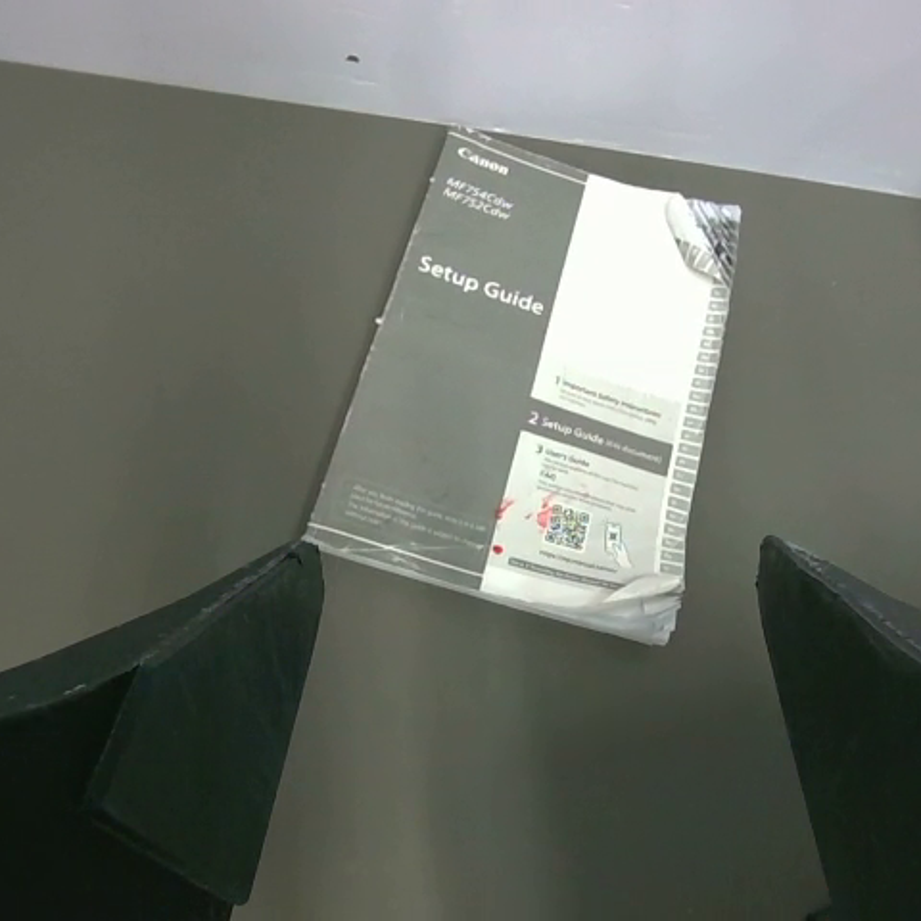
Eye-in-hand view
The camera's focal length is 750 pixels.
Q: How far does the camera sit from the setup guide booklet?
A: 38.0 centimeters
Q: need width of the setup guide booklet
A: 18.2 centimeters
